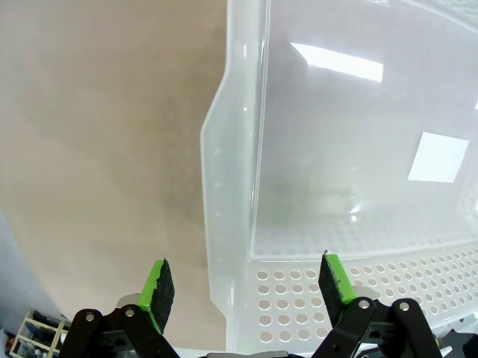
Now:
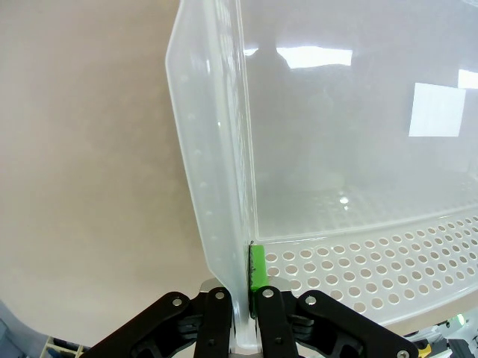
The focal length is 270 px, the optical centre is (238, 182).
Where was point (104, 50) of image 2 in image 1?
[447, 25]
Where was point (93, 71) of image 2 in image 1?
[434, 38]
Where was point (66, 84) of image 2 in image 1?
[404, 32]
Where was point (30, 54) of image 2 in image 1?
out of view
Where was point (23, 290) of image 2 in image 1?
[118, 284]
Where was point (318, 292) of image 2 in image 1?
on the gripper
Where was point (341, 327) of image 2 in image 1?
on the gripper
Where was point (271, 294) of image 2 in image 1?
on the gripper
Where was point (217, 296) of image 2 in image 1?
on the gripper
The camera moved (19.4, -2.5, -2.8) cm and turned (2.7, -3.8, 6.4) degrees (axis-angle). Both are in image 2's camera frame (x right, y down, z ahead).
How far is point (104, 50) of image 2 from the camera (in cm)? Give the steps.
In image 1: (447, 25)
Lens distortion: too large to triangulate
Depth ≈ 12.7 cm
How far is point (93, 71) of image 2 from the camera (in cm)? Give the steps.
In image 1: (434, 38)
Lens distortion: too large to triangulate
Depth ≈ 13.3 cm
